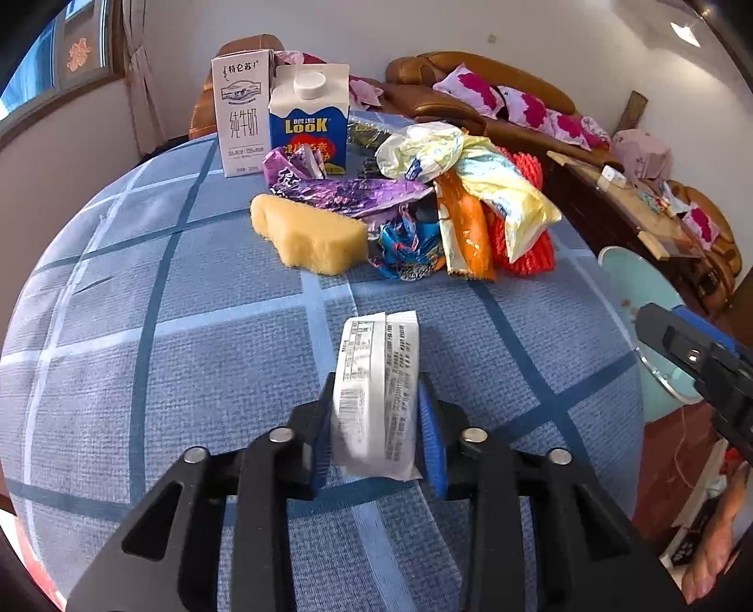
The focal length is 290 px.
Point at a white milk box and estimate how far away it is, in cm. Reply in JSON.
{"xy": [241, 77], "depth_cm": 17.1}
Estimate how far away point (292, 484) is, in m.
0.063
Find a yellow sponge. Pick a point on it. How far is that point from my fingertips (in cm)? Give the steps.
Where the fingertips would meet: pixel (376, 385), depth ≈ 13.1 cm
Yellow sponge: pixel (320, 241), depth ≈ 15.2 cm
Ahead = object depth - fingertip depth = 15.2 - 13.1 = 2.1 cm
Right of the fingertips ≈ -3.0 cm
Down from the fingertips ≈ -7.2 cm
Total distance = sqrt(ahead^2 + right^2 + down^2) = sqrt(2.1^2 + (-3.0)^2 + (-7.2)^2) = 8.1 cm
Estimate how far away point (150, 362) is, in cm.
12.1
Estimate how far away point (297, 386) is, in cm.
12.7
